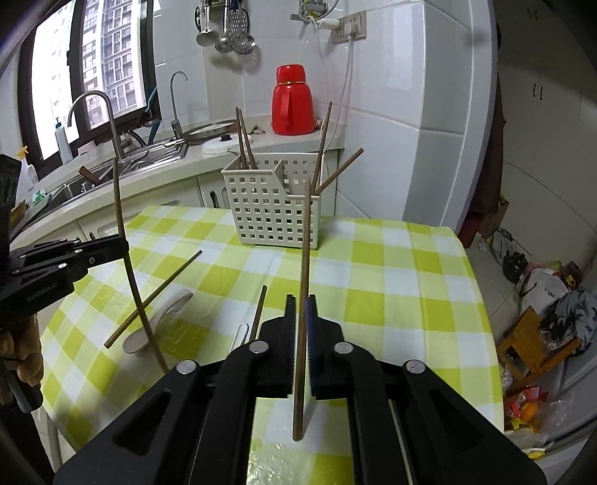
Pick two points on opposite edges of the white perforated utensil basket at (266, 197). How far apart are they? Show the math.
Actual size ~ 15.9 cm
Edges: (264, 244), (270, 153)
Size in pixels = sqrt((270 - 264)**2 + (244 - 153)**2) = 91 px
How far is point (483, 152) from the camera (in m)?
0.41
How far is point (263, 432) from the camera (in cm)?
18.0
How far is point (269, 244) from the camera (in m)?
0.40
